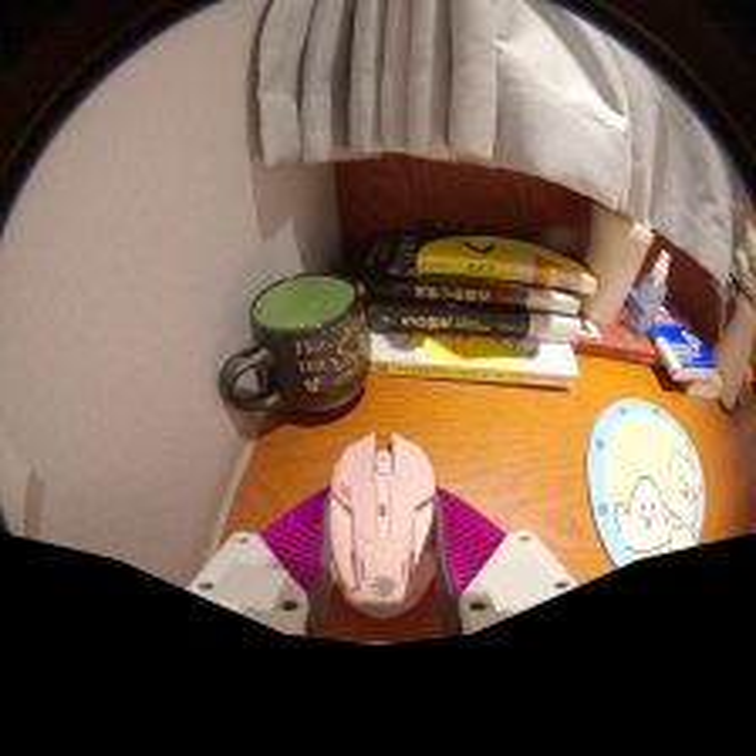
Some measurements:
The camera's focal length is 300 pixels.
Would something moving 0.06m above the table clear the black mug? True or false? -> False.
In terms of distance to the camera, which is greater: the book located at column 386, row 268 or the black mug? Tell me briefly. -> Looks like the book.
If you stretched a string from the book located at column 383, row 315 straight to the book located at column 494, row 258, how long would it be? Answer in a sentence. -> It's about 0.130m.
